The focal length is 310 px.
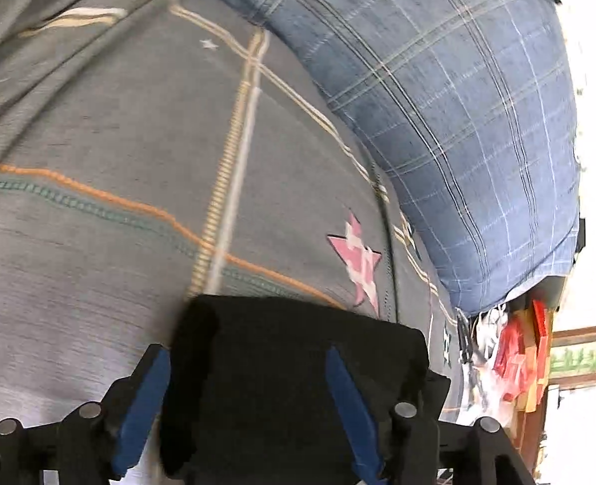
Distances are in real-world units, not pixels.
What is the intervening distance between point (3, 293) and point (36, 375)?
0.116ft

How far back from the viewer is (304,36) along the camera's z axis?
29.2 cm

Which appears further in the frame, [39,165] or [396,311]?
[396,311]

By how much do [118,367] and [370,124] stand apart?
395mm

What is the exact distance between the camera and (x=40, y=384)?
7.9cm

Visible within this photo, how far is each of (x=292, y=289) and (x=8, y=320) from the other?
0.169 m

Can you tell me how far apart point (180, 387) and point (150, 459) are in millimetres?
42

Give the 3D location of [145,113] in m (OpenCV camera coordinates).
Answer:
(-0.081, -0.074, 0.145)

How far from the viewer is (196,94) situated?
0.178 m

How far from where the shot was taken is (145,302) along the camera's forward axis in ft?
0.414

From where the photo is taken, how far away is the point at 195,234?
15.6 centimetres

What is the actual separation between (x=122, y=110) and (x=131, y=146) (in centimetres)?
2.3

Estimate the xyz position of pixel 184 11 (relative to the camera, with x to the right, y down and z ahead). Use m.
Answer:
(-0.083, -0.196, 0.189)

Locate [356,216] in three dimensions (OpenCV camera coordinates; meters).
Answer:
(0.059, -0.026, 0.306)

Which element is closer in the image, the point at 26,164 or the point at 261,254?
the point at 26,164

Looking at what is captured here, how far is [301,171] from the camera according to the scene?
24.6 cm

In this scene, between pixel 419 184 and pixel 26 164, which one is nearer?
pixel 26 164

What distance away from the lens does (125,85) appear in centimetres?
13.7

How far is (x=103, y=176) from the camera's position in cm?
12.1

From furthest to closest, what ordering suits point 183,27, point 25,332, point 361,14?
point 361,14 > point 183,27 > point 25,332

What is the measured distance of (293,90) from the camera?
277 mm

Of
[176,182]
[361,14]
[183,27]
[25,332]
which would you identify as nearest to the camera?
[25,332]

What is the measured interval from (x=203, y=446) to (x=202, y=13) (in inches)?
12.51
